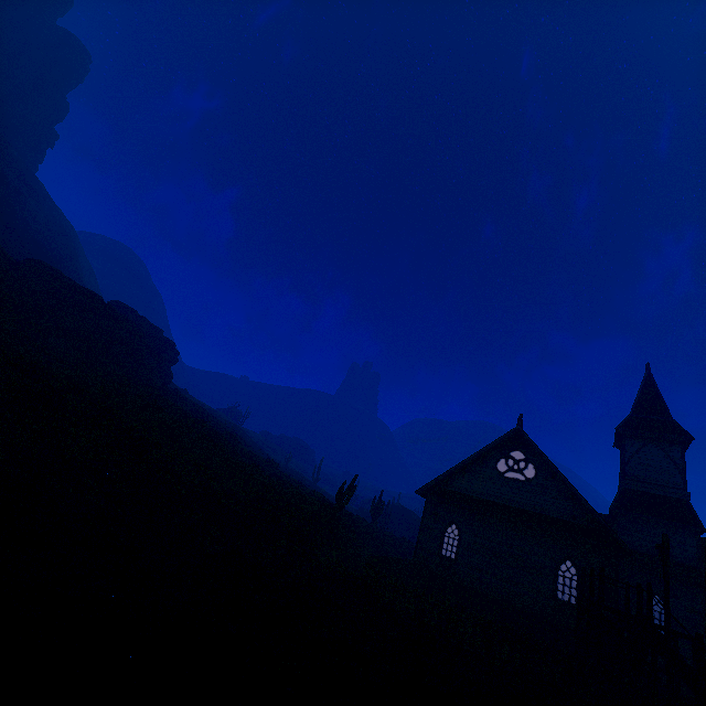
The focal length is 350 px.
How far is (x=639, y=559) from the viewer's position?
20.8 meters

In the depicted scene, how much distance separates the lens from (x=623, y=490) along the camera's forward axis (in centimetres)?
2330

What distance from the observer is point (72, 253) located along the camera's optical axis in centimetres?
5241

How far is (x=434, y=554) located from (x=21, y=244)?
171 ft

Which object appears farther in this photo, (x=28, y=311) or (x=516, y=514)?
(x=28, y=311)

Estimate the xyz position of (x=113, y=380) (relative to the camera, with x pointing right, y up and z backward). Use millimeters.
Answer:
(-16397, -1847, -24125)

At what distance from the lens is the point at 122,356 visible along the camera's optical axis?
29.2 metres

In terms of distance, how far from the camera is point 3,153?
44469mm

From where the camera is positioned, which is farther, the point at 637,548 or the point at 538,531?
the point at 637,548

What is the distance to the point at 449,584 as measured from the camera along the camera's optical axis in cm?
2019

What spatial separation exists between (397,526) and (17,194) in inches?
2586

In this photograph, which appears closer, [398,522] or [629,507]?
[629,507]

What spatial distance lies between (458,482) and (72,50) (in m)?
84.5

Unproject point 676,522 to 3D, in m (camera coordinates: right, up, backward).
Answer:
(19.26, -10.07, -21.00)

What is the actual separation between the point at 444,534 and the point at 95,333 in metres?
29.7

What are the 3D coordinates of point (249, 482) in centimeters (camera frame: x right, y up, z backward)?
(-544, -683, -1861)

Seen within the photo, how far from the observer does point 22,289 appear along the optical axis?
2575 cm

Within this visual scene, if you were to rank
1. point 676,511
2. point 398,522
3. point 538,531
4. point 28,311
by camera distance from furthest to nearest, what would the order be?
point 398,522, point 28,311, point 676,511, point 538,531

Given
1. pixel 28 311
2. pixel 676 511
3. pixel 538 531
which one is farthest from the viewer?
pixel 28 311

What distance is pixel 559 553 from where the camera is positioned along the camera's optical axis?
18391 mm

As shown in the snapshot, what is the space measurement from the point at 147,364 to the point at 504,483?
3295cm

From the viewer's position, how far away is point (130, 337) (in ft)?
109

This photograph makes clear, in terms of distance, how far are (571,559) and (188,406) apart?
34.9m
